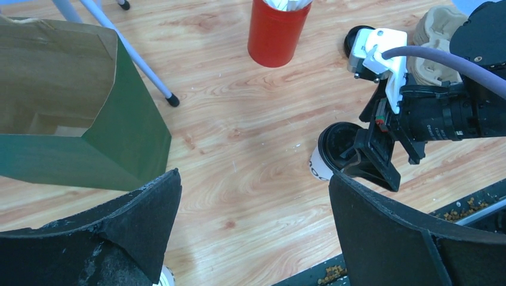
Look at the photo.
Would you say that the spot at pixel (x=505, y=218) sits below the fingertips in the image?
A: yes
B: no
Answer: A: yes
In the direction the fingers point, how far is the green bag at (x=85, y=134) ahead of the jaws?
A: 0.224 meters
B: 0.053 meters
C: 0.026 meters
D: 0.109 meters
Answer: B: 0.053 meters
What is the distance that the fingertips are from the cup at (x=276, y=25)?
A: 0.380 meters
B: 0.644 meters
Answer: A: 0.380 meters
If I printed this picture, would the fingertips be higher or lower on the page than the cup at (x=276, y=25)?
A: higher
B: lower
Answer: B: lower
